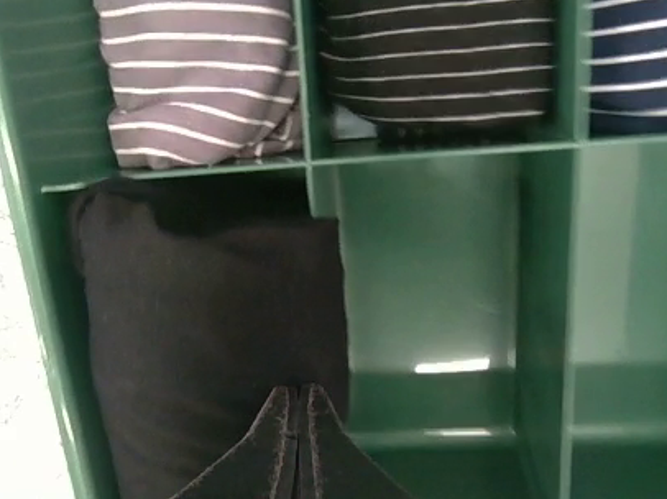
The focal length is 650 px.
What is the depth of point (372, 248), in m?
0.217
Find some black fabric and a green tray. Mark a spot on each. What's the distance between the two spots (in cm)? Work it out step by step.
Black fabric: at (212, 276), depth ≈ 13.3 cm
Green tray: at (592, 317), depth ≈ 21.6 cm
Offset across the image ≈ 11.5 cm
Depth offset = 21.6 - 13.3 = 8.3 cm
Distance = sqrt(offset across the image^2 + depth offset^2) = sqrt(11.5^2 + 8.3^2) = 14.2 cm
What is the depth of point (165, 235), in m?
0.131
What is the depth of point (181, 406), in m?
0.140
